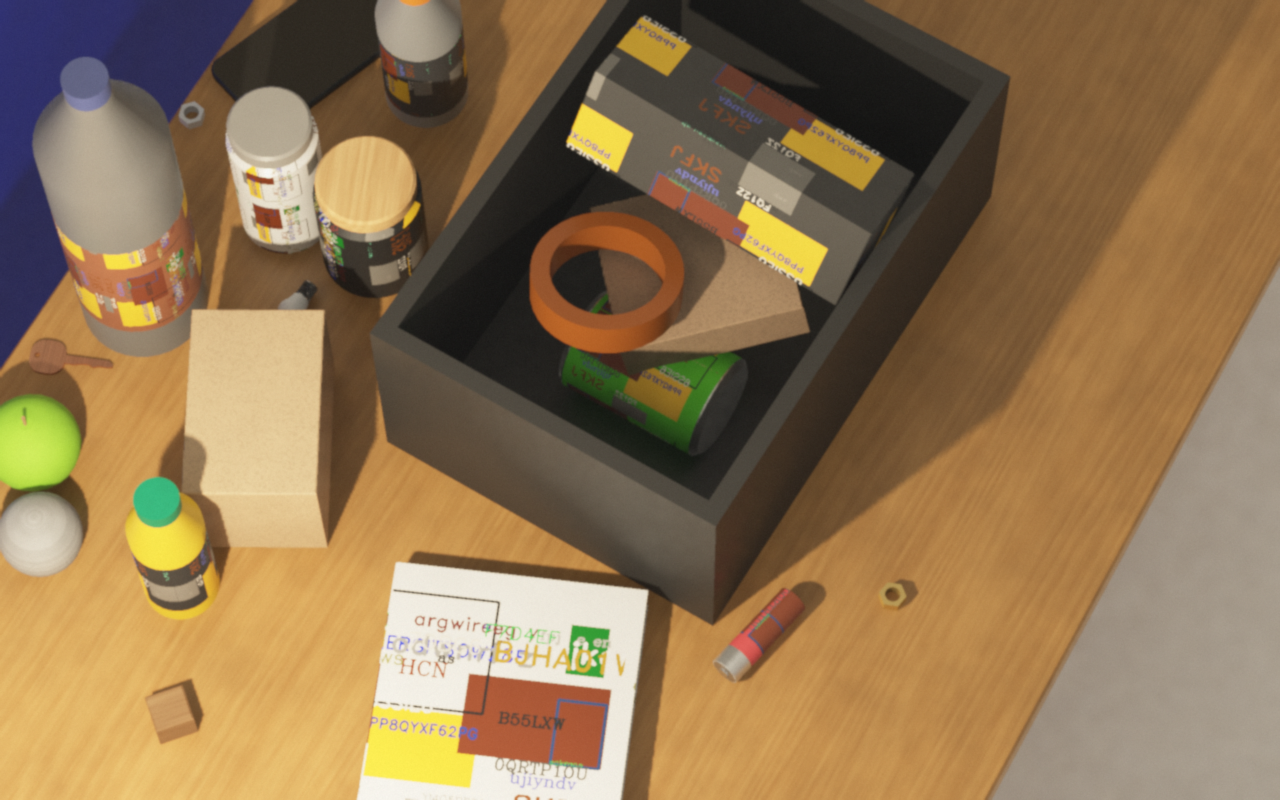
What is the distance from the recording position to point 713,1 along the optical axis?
2678 mm

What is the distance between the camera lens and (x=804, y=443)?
255.2cm

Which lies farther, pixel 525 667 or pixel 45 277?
pixel 45 277

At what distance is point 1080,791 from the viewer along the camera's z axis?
3.191 meters

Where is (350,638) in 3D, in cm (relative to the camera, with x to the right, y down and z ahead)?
(-19.3, 15.9, 257.9)

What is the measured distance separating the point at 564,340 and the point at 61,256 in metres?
0.870

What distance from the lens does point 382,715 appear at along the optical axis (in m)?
2.528

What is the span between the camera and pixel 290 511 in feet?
8.367

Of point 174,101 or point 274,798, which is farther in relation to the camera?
point 174,101

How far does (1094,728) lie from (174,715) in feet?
3.184

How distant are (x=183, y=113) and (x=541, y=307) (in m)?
0.371

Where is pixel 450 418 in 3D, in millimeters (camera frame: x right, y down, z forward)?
(-124, 12, 2532)

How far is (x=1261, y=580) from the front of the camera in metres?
3.269

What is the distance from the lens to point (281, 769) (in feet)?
8.333

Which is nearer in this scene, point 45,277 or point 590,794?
point 590,794

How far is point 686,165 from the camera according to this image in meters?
2.518

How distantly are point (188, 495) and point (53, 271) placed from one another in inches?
30.71
